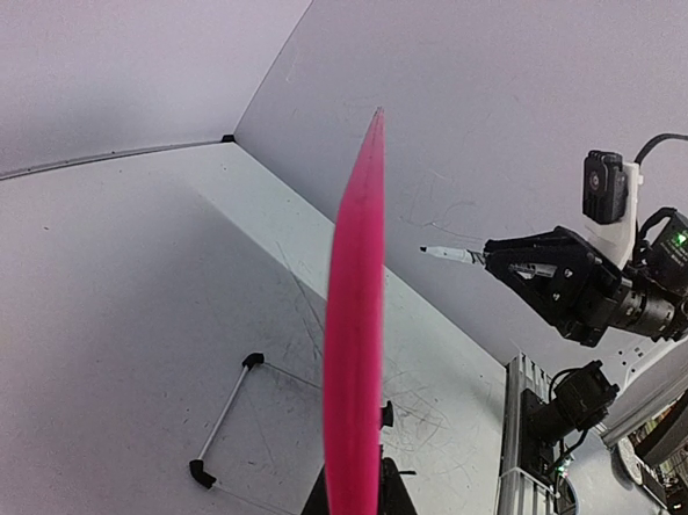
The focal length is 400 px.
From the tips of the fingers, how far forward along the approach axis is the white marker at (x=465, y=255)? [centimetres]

20.4 centimetres more.

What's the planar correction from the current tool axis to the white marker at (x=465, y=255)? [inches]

You'd move 3.0 inches to the right and 1.1 inches down.

